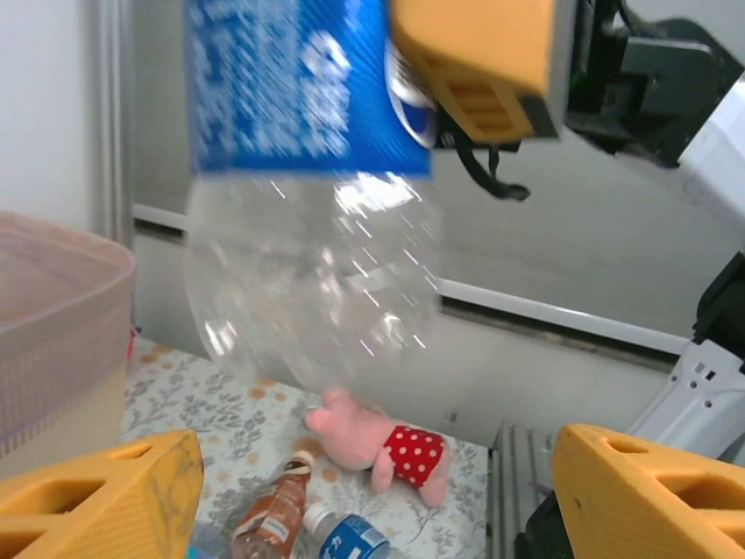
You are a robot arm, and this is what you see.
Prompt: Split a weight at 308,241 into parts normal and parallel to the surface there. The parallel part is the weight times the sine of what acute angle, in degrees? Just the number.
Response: 88

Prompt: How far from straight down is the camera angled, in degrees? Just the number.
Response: 69

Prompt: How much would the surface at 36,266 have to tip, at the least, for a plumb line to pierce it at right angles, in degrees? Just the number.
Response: 87

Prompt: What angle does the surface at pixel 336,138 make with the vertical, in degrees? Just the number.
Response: 13

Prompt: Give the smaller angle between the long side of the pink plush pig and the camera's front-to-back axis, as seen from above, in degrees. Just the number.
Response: 73

